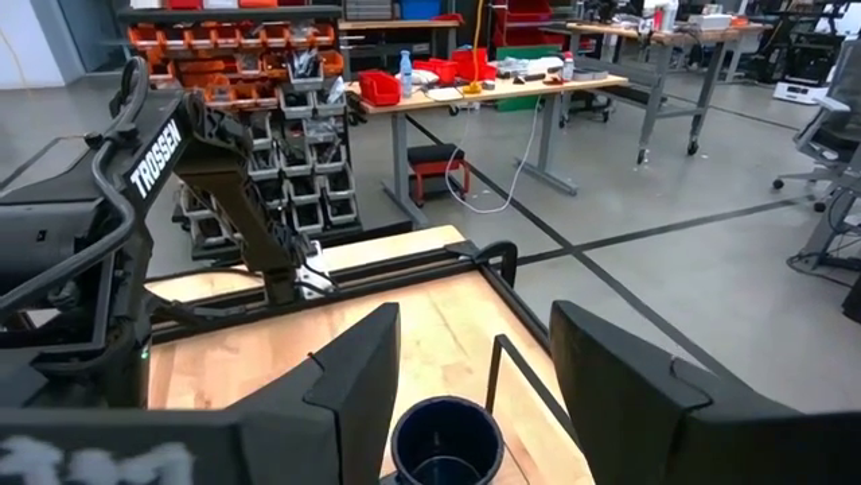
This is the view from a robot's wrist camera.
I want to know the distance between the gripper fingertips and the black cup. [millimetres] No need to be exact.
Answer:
388 millimeters
